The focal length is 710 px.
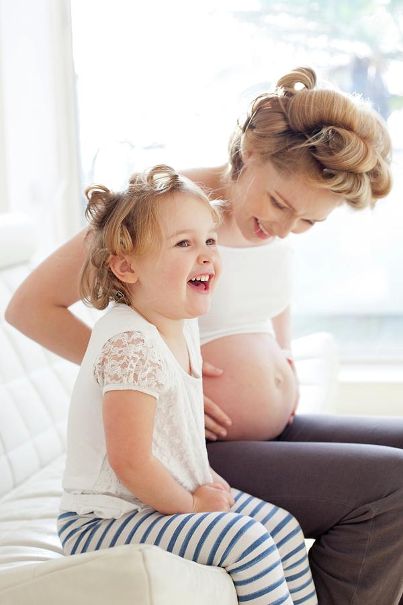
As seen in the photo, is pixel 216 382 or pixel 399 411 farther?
pixel 399 411

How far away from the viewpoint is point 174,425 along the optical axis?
1.06 meters

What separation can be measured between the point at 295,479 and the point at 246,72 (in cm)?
205

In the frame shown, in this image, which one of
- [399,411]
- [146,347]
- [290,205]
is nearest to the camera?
[146,347]

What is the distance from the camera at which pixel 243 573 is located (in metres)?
0.94

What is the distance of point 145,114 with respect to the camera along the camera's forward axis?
9.28 feet

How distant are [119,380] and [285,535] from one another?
1.25 ft

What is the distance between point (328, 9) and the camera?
2.73m

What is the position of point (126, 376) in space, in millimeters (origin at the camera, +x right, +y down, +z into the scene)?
(-101, 100, 954)

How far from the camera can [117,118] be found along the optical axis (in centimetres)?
283

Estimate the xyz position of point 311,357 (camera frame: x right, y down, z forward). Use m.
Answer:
(0.33, 0.16, 2.09)

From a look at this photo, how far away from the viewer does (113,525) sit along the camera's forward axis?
101 centimetres

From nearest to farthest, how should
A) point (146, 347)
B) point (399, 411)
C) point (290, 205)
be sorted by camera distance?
point (146, 347)
point (290, 205)
point (399, 411)

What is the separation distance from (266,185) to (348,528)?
594 millimetres

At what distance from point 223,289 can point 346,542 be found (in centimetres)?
51

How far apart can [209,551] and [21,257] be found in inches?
39.5

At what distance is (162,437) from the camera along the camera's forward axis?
1054mm

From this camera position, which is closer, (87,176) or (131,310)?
(131,310)

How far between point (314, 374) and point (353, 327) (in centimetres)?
109

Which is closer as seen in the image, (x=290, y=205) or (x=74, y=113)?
(x=290, y=205)

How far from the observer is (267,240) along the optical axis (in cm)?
143

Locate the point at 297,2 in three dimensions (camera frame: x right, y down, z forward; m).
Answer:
(0.37, -1.16, 2.73)

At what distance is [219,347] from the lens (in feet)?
4.40
